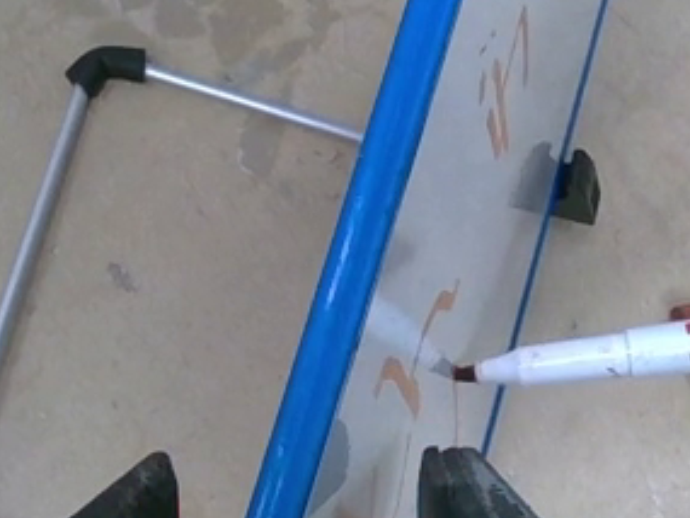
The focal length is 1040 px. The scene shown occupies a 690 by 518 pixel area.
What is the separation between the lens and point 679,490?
33.5 centimetres

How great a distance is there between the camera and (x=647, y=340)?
7.25 inches

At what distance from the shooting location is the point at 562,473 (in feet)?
1.082

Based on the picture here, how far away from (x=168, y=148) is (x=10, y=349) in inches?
3.09

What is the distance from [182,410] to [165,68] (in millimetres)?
109

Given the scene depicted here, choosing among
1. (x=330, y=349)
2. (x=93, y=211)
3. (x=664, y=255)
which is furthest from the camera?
(x=664, y=255)

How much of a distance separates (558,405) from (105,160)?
164 millimetres

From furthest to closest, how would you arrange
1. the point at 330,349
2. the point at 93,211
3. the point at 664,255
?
the point at 664,255 > the point at 93,211 > the point at 330,349

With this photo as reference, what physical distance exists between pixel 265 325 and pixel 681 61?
176 mm

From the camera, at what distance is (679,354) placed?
18.2cm

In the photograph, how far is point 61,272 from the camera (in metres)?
0.318

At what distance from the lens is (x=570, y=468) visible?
13.01 inches

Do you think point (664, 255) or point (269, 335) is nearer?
point (269, 335)

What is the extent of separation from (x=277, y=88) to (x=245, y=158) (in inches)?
1.03

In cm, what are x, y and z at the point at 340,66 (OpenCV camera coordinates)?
(-0.1, -6.3, 34.7)

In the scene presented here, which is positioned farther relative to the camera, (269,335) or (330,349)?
(269,335)

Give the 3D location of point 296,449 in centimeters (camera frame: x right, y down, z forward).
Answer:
(-0.5, 1.9, 10.6)

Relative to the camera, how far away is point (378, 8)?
0.354 metres

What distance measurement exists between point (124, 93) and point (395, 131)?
0.781 feet

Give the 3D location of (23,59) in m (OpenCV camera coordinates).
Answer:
(-0.101, -0.062, 0.330)

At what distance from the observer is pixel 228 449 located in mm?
315

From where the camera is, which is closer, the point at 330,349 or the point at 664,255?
the point at 330,349

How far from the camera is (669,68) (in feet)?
1.206
